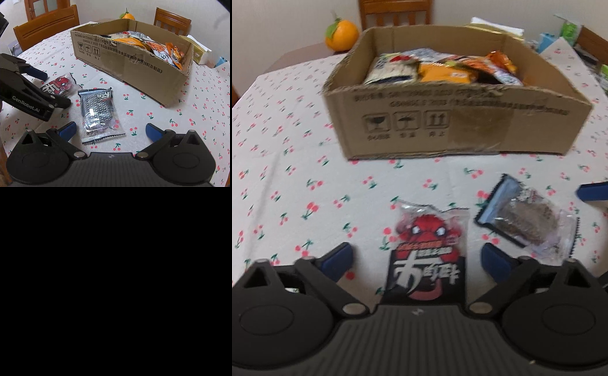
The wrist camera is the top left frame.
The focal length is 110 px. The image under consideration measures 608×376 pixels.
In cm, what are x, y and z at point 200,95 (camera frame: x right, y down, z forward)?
(21.5, -0.7, 19.3)

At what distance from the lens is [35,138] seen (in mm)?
63

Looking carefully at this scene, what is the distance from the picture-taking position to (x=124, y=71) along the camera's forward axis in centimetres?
18.1

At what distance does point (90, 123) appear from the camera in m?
0.149

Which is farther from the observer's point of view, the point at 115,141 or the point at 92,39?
the point at 92,39

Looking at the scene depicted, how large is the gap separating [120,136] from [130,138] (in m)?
0.015

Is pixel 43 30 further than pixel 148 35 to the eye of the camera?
Yes

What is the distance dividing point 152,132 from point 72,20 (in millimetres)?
681

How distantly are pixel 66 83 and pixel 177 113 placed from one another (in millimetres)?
209

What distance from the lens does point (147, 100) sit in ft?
0.596

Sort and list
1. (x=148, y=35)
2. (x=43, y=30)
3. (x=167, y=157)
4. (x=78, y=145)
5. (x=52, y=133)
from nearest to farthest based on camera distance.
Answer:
(x=167, y=157)
(x=52, y=133)
(x=78, y=145)
(x=148, y=35)
(x=43, y=30)

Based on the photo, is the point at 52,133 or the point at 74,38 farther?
the point at 74,38

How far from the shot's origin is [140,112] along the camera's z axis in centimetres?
16.8

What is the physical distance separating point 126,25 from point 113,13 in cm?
119.7

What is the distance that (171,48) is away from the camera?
218mm

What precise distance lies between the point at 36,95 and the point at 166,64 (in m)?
0.161

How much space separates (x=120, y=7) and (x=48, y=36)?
43.59 inches

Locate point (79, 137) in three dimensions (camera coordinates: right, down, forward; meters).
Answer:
(-0.046, 0.055, 0.141)

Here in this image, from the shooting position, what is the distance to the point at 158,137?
0.324 feet

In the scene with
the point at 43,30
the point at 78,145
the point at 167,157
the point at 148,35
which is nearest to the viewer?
the point at 167,157

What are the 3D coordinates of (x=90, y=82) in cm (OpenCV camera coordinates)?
(-4.1, -3.1, 20.5)

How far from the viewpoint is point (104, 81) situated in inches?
8.18

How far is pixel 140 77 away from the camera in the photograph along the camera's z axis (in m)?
0.168
